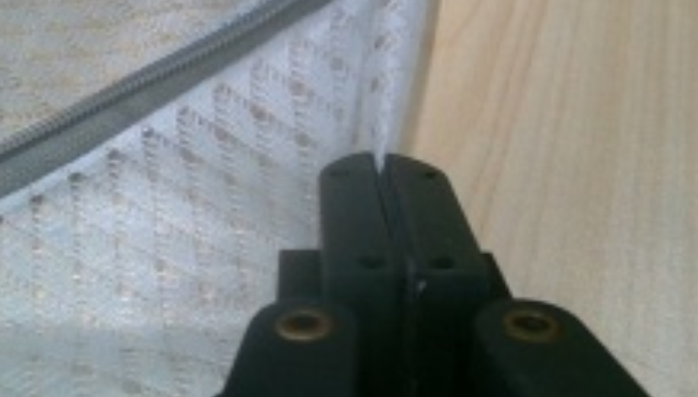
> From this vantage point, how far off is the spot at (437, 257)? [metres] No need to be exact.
I'd estimate 0.08 m.
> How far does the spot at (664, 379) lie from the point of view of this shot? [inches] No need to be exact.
Looks like 5 in.
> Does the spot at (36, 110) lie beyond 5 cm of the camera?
yes
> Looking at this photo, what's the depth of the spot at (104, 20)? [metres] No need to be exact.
The spot at (104, 20) sits about 0.12 m away.
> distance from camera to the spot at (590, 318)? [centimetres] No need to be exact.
The spot at (590, 318) sits about 12 cm away.
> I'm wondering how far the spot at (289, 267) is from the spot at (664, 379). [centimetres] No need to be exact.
About 7 cm apart.
